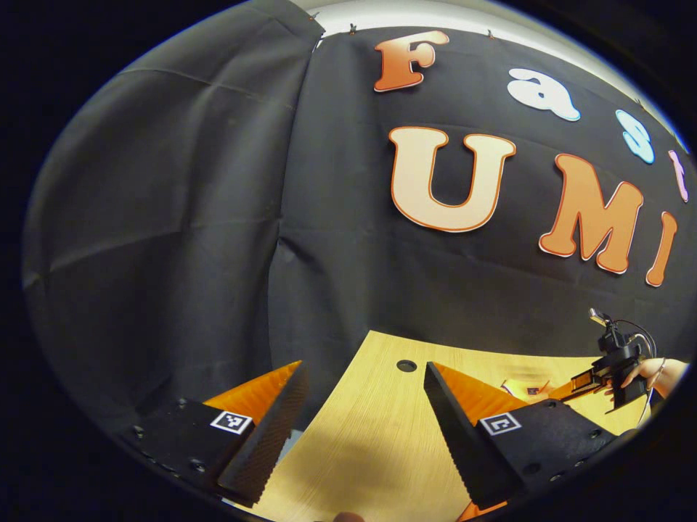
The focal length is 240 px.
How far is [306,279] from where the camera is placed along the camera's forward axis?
2.199 feet

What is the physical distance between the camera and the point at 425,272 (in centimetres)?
63.9

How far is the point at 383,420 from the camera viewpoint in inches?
14.81

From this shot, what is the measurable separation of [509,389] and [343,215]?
2.399 ft

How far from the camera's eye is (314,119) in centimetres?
55.2

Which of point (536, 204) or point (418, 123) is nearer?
point (536, 204)

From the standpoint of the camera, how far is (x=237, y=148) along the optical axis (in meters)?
0.448

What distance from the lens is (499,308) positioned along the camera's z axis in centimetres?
56.3

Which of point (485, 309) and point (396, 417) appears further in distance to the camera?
point (485, 309)

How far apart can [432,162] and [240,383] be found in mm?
882

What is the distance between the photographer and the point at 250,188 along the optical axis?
1.662ft

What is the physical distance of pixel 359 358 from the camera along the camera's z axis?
60.2 cm

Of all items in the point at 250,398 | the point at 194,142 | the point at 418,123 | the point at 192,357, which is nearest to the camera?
the point at 250,398

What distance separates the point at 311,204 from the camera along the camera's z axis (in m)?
0.617

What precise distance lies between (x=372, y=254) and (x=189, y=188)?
537mm

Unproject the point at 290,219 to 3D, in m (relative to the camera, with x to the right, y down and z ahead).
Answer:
(-0.163, -0.132, 0.628)

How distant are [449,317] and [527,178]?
1.678 feet

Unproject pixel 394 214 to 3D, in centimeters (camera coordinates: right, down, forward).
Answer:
(13.1, -15.4, 64.8)

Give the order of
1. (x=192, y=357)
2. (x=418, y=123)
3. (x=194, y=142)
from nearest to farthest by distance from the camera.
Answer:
(x=194, y=142), (x=192, y=357), (x=418, y=123)

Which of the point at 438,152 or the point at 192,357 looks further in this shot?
the point at 438,152

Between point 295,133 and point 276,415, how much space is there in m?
0.701

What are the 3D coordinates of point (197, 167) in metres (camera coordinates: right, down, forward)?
(-0.328, -0.227, 0.380)

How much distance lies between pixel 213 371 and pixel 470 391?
2.010 ft
